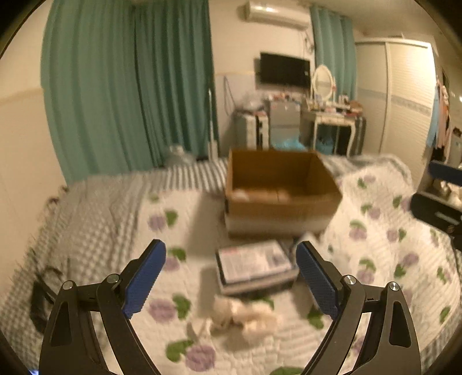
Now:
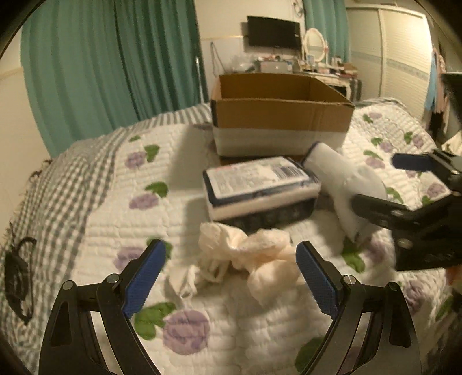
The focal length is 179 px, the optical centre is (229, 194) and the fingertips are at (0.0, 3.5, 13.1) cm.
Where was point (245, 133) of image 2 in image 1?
[250, 221]
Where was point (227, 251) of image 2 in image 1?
[230, 313]
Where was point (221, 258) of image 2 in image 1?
[226, 316]
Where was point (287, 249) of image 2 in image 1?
[268, 313]
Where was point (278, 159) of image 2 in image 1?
[272, 246]
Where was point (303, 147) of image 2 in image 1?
[296, 229]
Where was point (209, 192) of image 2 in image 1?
[220, 272]
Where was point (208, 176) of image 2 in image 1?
[219, 258]
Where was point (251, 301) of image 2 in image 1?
[243, 342]
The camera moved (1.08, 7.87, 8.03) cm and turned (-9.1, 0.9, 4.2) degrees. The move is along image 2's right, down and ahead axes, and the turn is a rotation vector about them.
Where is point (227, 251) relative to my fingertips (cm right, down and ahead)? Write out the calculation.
In image 1: (230, 313)
Lens distortion: too large to triangulate
Estimated depth ≈ 13.3 cm
Right of the camera ≈ -0.2 cm
Down from the camera ≈ 4.4 cm
Offset = (right, down, depth) − fingertips = (-0.2, 4.4, 13.3) − (0.0, 3.5, 13.1) = (-0.2, 0.9, 0.2) cm
Between the fingers? yes
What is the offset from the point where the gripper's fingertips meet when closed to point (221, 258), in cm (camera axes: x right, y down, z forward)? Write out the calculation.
In image 1: (226, 316)
Lens distortion: too large to triangulate
Estimated depth ≈ 14.3 cm
Right of the camera ≈ -0.7 cm
Down from the camera ≈ 5.4 cm
Offset = (right, down, depth) − fingertips = (-0.7, 5.4, 14.3) − (0.0, 3.5, 13.1) = (-0.7, 1.9, 1.2) cm
Between the fingers? no
